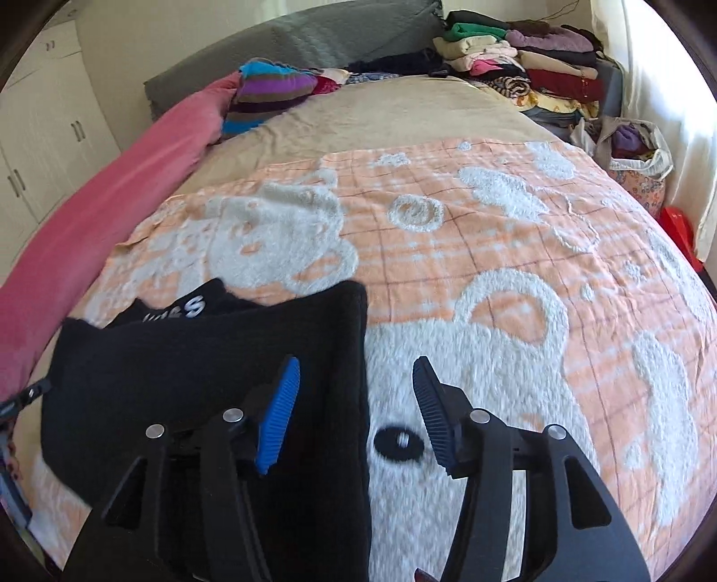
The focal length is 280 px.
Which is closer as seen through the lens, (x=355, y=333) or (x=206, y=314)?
(x=355, y=333)

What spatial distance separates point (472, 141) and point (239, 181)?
443mm

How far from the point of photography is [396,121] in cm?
55.4

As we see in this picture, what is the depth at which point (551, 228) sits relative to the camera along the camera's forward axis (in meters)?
0.233

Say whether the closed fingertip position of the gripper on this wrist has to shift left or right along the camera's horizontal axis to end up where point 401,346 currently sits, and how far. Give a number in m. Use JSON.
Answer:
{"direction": "right", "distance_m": 0.031}

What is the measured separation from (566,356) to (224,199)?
0.473m

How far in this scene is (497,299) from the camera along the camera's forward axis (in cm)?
19.9

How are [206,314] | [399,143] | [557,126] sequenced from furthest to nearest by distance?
1. [557,126]
2. [399,143]
3. [206,314]

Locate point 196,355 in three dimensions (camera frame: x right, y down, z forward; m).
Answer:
(-0.120, 0.046, 0.178)

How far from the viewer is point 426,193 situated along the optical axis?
315 mm

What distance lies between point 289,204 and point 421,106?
563mm

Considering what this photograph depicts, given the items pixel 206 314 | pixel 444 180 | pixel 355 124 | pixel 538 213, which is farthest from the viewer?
pixel 355 124

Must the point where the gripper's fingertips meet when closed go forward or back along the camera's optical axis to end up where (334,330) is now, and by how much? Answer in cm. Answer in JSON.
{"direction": "forward", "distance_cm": 4.8}

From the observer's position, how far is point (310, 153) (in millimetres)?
480

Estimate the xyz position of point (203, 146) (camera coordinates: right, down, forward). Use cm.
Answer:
(-46.0, -44.7, 64.7)

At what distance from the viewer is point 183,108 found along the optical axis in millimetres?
624

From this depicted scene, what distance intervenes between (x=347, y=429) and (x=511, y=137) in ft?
1.884

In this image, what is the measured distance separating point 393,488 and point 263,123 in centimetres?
109.6

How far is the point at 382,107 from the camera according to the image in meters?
0.670

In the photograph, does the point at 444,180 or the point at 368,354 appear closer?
the point at 368,354

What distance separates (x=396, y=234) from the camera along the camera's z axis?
0.891 feet

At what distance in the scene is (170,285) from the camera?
0.973 ft

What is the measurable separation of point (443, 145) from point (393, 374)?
0.412 m

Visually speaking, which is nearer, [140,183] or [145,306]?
[145,306]

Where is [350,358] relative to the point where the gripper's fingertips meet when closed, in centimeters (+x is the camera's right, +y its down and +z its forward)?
(-0.5, 0.2, 3.2)

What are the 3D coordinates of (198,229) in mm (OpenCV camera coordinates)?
(-244, -100, 368)

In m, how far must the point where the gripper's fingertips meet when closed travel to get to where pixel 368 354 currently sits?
0.064
